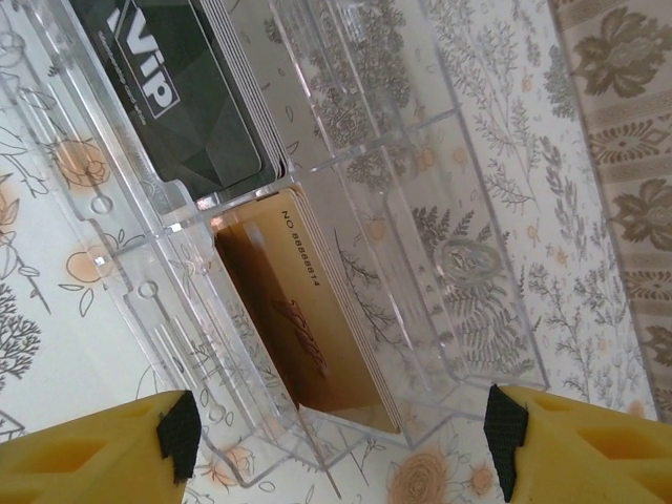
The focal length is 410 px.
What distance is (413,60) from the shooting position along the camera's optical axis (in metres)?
0.24

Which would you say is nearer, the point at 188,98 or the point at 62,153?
the point at 188,98

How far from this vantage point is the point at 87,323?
0.504 feet

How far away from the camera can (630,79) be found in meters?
0.33

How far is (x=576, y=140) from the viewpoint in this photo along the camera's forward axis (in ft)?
1.08

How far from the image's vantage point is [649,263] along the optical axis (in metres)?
0.38

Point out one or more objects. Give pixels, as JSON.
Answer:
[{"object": "clear box", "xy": [482, 240]}]

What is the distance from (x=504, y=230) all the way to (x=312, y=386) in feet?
0.61

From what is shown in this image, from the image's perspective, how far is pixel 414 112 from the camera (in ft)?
0.79

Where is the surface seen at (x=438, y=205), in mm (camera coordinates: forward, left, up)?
(249, -60, 28)

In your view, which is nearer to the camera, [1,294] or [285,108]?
[1,294]

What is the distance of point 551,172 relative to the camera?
31.1 cm

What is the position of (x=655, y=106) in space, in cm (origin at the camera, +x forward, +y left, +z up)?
(32.2, -25.1, 11.5)

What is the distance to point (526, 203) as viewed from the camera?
0.29m

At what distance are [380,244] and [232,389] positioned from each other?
0.10 m

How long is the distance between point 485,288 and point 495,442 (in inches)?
7.52

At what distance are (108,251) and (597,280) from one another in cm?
36.3

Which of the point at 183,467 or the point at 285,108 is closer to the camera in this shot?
the point at 183,467
